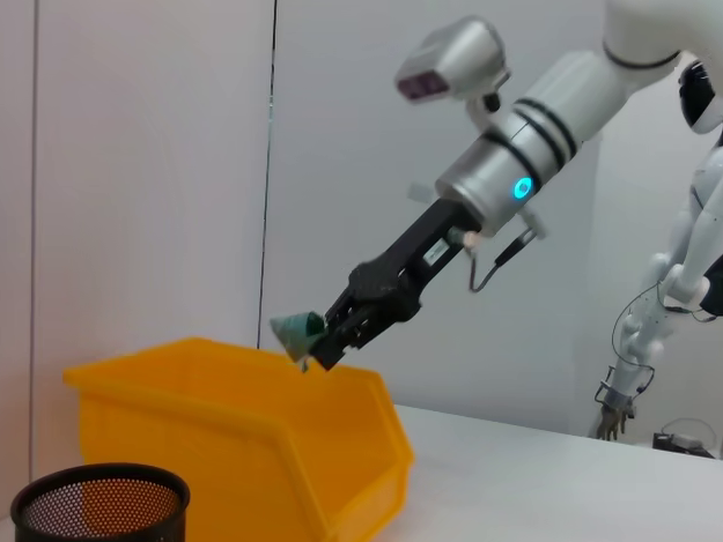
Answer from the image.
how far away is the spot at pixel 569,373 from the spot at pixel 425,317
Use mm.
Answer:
183 millimetres.
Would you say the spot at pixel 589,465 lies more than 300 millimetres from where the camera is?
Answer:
Yes.
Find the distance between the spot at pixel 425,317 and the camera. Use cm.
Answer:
87.7 centimetres.
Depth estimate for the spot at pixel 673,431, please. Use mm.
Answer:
2366 millimetres.
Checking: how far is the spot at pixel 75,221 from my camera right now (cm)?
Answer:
56.7 centimetres.
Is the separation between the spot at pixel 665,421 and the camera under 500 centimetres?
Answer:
Yes.
